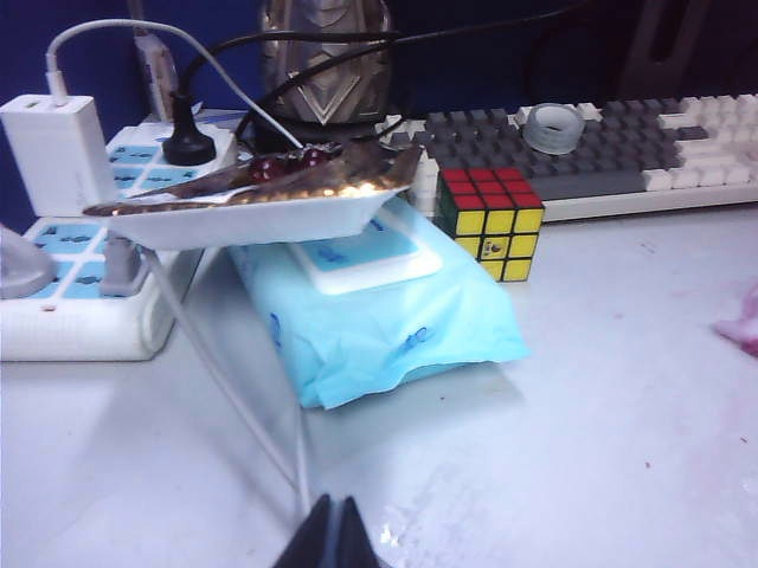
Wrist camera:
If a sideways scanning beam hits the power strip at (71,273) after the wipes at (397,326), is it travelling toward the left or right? left
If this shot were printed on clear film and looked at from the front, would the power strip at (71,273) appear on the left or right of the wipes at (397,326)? left
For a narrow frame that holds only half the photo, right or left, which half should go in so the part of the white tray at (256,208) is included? left
